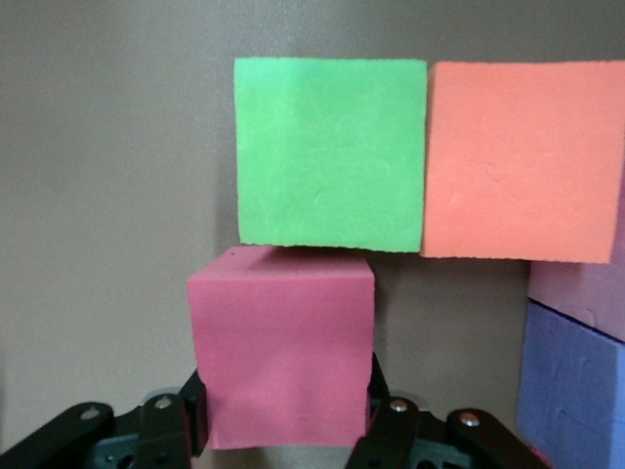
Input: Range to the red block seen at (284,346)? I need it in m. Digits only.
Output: 0.120
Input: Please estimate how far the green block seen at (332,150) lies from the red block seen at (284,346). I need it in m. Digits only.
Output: 0.063
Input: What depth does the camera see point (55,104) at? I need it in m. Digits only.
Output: 0.184
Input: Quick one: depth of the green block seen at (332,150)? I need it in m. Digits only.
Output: 0.117
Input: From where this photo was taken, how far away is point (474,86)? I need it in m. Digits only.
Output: 0.114
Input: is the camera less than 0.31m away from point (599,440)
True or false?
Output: true
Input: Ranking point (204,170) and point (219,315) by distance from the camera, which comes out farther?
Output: point (204,170)
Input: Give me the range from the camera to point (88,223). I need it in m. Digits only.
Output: 0.188
